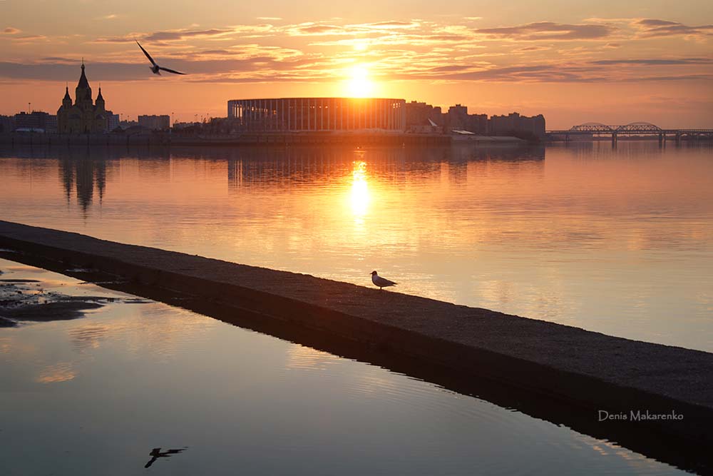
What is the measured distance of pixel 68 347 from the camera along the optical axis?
12.8 m

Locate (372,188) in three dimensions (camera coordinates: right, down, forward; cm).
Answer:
(87, -266, 5141)

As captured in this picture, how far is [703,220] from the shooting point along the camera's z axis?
1238 inches

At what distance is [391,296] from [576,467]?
658cm

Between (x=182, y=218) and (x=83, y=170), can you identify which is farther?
(x=83, y=170)

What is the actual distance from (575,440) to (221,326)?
6648 millimetres

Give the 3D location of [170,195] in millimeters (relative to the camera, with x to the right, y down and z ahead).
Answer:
(-8489, -1923, 43531)

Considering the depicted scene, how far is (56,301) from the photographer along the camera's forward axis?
1597 cm

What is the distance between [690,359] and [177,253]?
12.0 meters

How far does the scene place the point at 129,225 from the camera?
29422mm

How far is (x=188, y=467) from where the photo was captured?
333 inches

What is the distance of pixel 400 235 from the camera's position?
26.5 m

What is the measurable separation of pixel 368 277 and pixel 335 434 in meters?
9.33

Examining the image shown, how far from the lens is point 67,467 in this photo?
842cm

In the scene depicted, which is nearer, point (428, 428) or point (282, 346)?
point (428, 428)

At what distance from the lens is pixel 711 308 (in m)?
15.8

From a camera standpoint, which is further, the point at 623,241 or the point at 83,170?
the point at 83,170

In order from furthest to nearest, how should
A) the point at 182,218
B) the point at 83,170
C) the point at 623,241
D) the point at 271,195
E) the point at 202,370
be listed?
the point at 83,170
the point at 271,195
the point at 182,218
the point at 623,241
the point at 202,370

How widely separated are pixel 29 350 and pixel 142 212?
22.3 metres

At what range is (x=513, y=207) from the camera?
36906 mm

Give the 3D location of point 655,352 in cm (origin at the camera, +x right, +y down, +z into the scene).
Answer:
(344, 132, 1095)

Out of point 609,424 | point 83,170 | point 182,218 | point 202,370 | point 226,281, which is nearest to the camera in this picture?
point 609,424

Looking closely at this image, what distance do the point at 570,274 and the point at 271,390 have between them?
1005 centimetres
